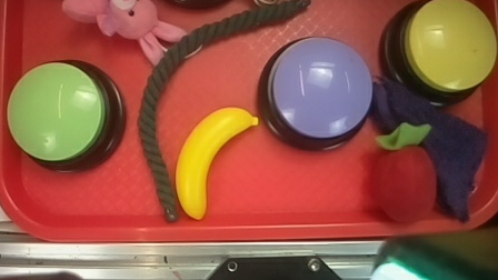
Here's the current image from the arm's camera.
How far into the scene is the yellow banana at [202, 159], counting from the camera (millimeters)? I'd say 268 mm.
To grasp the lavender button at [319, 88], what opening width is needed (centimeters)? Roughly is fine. About 7 cm.
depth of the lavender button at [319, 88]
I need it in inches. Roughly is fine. It's roughly 10 in from the lens.
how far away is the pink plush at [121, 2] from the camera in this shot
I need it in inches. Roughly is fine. About 10 in.
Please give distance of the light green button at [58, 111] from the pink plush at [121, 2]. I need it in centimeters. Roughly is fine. I get 9 cm.
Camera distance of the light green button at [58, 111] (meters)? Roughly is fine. Estimated at 0.25 m.
